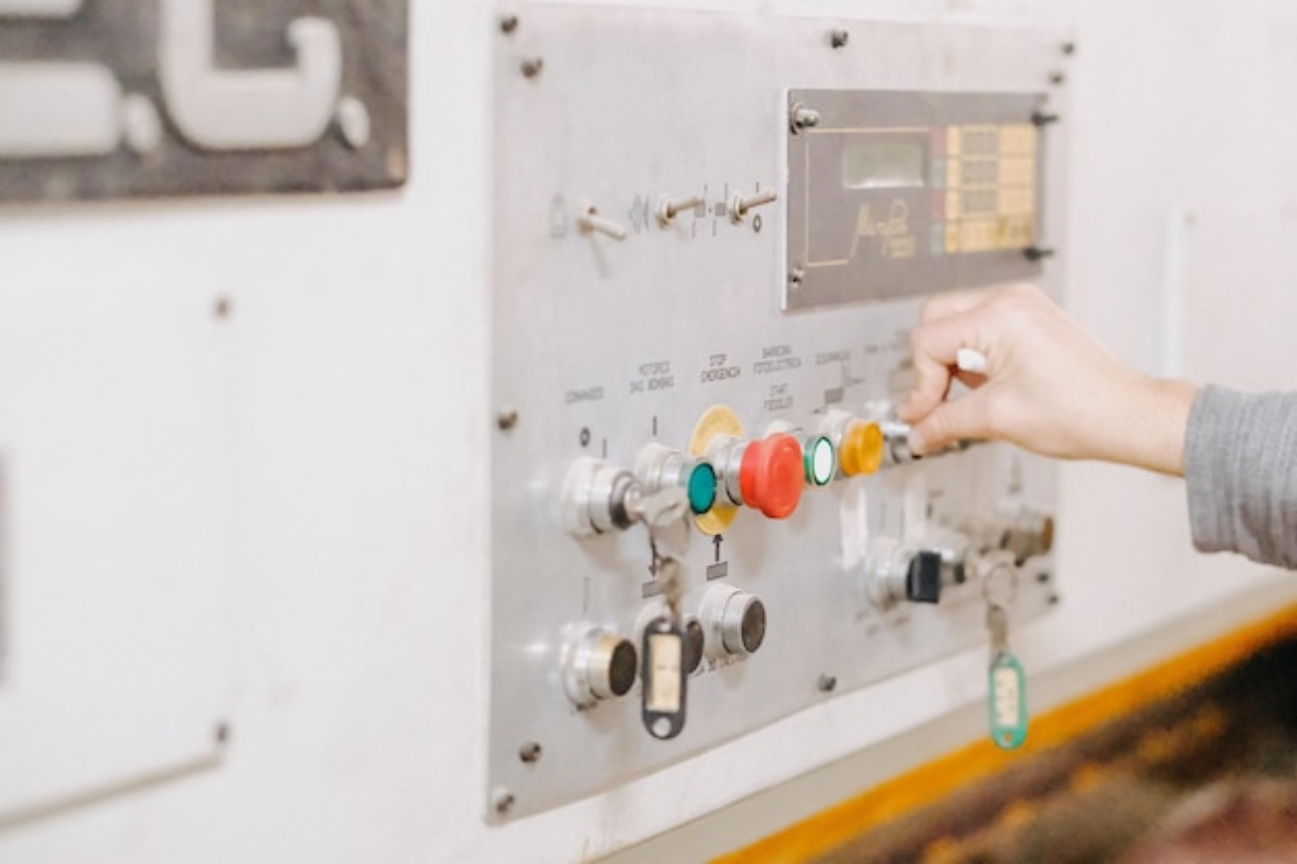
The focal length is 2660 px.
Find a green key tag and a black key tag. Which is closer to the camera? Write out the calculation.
Green key tag: pixel (1007, 701), depth ~ 141.3 cm
Black key tag: pixel (664, 678), depth ~ 115.9 cm
Depths: 115.9 < 141.3
Closer to the camera: black key tag
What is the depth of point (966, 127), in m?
1.358
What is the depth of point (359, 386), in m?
1.057
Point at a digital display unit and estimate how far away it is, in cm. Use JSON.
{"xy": [910, 193], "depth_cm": 132.3}
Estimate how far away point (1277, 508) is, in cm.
130.8
